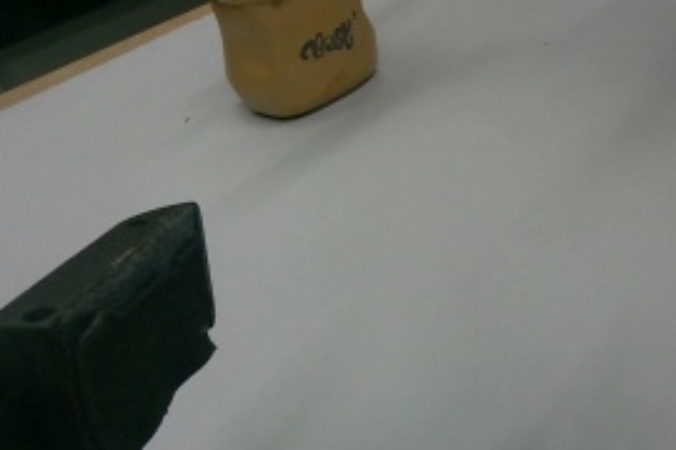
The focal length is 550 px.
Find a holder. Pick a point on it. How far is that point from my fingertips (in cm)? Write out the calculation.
Where the fingertips would meet: at (461, 262), depth ≈ 11.2 cm
Holder: at (296, 38), depth ≈ 26.4 cm
Ahead = object depth - fingertip depth = 26.4 - 11.2 = 15.2 cm
Right of the fingertips ≈ -6.7 cm
Down from the fingertips ≈ -10.6 cm
Straight-line distance = sqrt(ahead^2 + right^2 + down^2) = sqrt(15.2^2 + (-6.7)^2 + (-10.6)^2) = 19.7 cm
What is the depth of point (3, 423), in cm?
6.3
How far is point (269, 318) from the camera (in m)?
0.19
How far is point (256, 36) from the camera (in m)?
0.26
